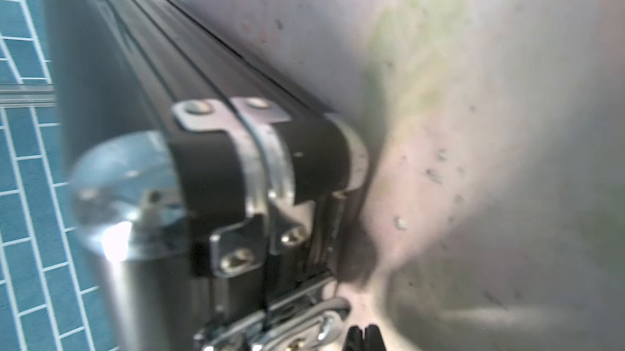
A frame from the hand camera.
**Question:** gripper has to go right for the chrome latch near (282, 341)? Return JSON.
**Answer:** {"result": false}

